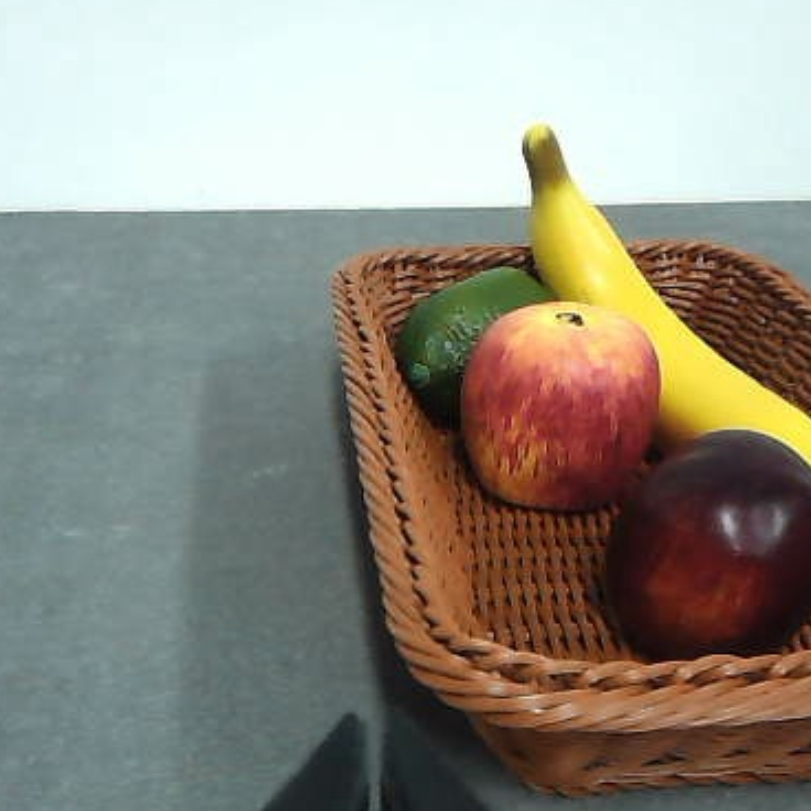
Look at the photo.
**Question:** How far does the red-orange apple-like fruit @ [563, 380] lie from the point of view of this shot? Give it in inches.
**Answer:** approximately 12.9 inches

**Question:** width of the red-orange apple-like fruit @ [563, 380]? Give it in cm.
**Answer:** approximately 6.7 centimeters

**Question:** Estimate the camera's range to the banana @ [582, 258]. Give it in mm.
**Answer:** approximately 411 millimeters

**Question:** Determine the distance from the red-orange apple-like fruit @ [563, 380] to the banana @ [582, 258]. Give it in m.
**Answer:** approximately 0.104 meters

